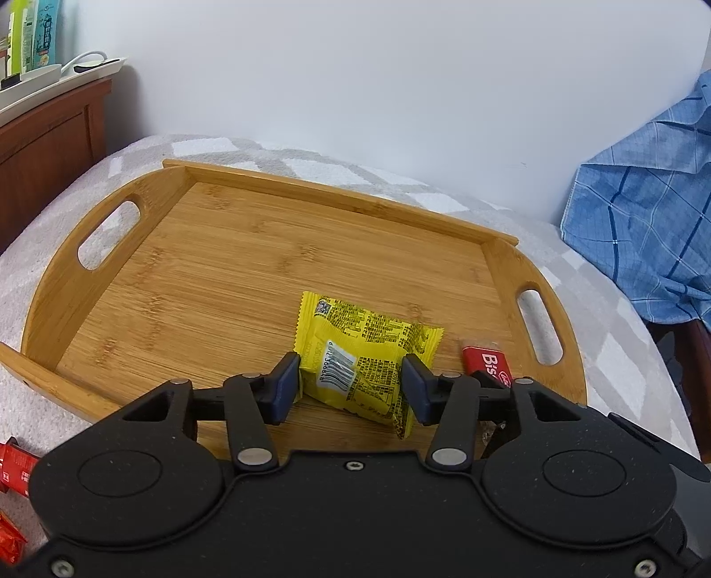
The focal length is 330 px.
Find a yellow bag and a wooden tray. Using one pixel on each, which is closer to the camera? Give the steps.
Yellow bag: pixel (351, 350), depth ≈ 16.2 cm
Wooden tray: pixel (196, 295), depth ≈ 20.1 cm
Compare the depths: 16.2 < 20.1
Closer: yellow bag
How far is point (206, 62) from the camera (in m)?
0.40
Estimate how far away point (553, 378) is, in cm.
19.4
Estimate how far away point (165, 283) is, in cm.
20.1
